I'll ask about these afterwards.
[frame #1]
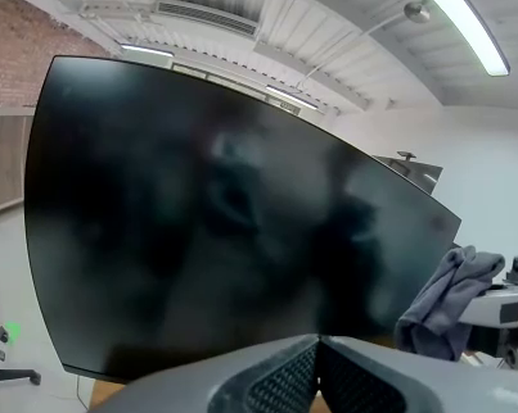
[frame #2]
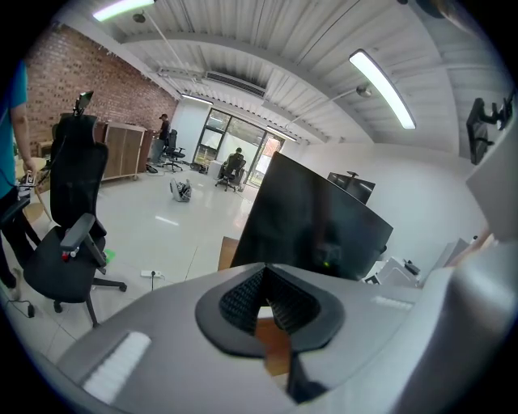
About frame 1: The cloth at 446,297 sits 11 cm from the camera.
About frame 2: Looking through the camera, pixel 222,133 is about 443 cm away.
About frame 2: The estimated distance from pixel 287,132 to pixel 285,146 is 60 cm.
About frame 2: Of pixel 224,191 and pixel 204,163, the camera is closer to pixel 224,191.
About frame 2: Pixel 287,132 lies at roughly 443 cm from the camera.
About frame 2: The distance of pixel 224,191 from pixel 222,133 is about 276 cm.
